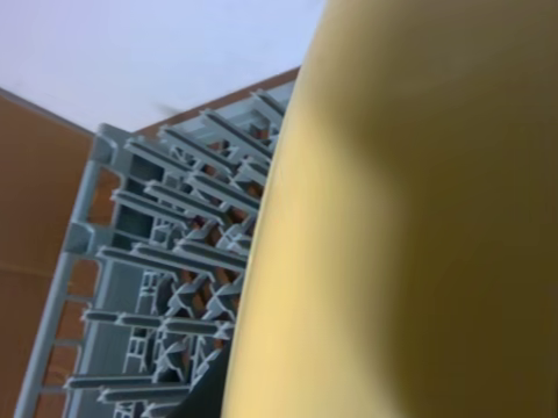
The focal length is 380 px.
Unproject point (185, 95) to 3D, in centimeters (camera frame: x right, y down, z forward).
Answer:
(-11.5, -13.9, 46.5)

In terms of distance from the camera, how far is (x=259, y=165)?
0.335 meters

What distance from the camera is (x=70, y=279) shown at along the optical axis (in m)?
0.356

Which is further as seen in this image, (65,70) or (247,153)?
(65,70)

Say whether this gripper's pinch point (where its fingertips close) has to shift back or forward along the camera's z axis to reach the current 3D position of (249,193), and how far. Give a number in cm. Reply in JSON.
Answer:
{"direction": "forward", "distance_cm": 23.6}

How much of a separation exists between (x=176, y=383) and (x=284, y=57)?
0.324m

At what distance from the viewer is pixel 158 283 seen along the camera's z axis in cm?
38.9

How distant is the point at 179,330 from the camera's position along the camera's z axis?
0.254 metres

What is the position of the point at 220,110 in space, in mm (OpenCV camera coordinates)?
(-60, -101, 389)

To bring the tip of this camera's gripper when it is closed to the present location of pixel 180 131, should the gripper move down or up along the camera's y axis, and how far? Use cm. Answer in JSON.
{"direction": "up", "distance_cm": 10.3}

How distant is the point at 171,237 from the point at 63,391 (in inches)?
6.69

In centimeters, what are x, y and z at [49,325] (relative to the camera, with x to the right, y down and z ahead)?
(-20.4, 10.4, 33.5)

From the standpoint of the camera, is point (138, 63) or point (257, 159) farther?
point (138, 63)

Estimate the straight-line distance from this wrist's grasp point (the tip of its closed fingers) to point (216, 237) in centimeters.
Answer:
27.8

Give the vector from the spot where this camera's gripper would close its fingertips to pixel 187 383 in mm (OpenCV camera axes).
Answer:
(-78, 117, 228)

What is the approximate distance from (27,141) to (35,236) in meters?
0.131

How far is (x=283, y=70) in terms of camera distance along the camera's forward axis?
39.7 cm

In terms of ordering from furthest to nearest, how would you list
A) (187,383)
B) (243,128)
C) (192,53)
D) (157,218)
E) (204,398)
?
(157,218)
(192,53)
(243,128)
(187,383)
(204,398)

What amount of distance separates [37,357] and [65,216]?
10.60 inches

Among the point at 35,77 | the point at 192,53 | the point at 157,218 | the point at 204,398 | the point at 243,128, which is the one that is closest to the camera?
the point at 204,398

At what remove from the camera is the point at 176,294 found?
0.354 metres

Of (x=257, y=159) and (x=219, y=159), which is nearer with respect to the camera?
(x=257, y=159)

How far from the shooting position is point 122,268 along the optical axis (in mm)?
391

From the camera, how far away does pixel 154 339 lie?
367 mm

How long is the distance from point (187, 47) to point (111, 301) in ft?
0.878

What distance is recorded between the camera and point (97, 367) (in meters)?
0.358

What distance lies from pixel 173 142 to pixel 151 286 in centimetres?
15.7
